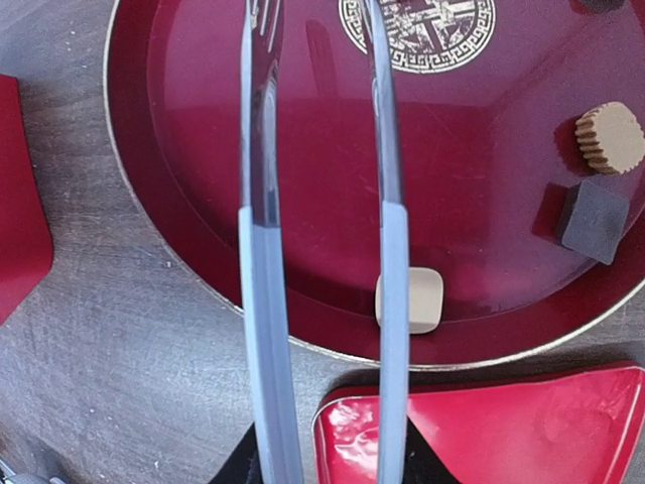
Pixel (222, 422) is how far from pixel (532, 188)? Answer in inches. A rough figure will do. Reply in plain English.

A string stretched from pixel (532, 188) to pixel (222, 422) would measure 8 inches.

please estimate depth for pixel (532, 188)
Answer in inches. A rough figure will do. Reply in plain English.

The range from the camera to pixel (532, 188) is 5 inches.

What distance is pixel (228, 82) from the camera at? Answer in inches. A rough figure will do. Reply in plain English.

In camera coordinates, pixel (228, 82) has a depth of 6 inches.

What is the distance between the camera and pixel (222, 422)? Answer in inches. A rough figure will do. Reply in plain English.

The camera sees pixel (222, 422) at a depth of 7 inches.

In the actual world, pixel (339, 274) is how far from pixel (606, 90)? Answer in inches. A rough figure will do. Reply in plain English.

Pixel (339, 274) and pixel (606, 90) sit about 6 inches from each other.

